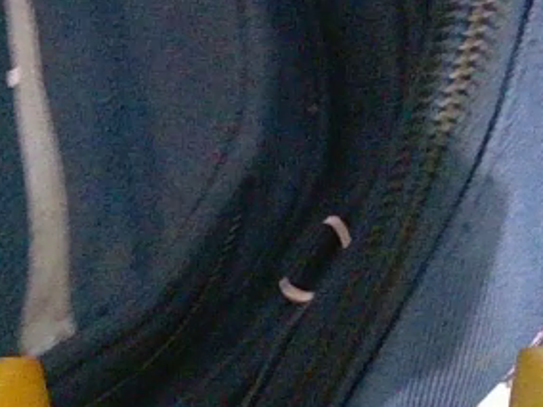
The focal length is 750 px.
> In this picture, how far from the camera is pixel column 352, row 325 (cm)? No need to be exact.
10 centimetres
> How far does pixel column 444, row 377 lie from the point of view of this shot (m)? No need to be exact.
0.11 metres
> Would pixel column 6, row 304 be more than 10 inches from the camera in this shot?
No
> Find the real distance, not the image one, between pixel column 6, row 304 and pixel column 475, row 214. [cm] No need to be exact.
10 centimetres
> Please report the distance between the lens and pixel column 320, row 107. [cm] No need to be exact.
13 centimetres
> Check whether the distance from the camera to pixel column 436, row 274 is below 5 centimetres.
No
